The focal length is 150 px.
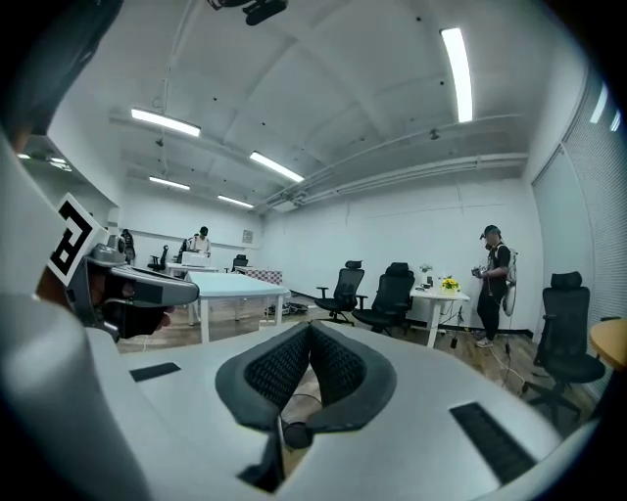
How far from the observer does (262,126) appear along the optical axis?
7.882 ft

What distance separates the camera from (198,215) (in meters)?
4.477

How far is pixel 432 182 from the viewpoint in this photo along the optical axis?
2.272 m

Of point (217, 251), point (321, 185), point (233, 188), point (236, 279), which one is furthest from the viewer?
point (217, 251)

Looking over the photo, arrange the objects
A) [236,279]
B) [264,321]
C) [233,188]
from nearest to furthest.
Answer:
[236,279]
[264,321]
[233,188]

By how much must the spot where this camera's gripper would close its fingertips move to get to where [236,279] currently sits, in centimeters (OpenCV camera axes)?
(-88.6, 32.0, 153.5)

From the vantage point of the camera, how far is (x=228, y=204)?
5263 millimetres

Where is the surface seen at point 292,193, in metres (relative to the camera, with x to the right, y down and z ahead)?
(-0.568, -1.638, 4.242)

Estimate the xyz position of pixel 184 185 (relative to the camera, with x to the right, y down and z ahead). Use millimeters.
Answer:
(-3523, -1748, 3193)

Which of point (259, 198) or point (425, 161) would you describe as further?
point (259, 198)

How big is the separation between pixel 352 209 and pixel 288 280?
2.943 meters

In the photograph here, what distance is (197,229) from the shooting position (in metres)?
4.488

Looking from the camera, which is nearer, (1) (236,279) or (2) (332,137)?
(1) (236,279)

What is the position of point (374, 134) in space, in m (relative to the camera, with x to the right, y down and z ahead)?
(1.314, -2.369, 2.503)

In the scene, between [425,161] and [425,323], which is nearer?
[425,323]

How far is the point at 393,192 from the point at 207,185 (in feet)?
16.925

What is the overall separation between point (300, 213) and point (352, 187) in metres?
2.236

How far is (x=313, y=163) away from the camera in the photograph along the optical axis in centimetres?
359.0

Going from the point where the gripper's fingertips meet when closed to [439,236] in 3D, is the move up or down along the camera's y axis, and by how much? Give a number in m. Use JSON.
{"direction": "up", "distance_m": 0.262}

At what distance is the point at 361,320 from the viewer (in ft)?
4.992

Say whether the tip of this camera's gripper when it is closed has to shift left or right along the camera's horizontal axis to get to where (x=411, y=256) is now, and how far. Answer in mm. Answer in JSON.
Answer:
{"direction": "right", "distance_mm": 1859}

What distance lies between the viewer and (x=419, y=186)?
96.31 inches

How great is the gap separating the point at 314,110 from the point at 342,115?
1.701 ft

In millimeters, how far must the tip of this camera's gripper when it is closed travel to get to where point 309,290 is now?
4129

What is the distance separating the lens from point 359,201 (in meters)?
3.405

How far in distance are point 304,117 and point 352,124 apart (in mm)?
937

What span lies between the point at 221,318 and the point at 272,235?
4137 mm
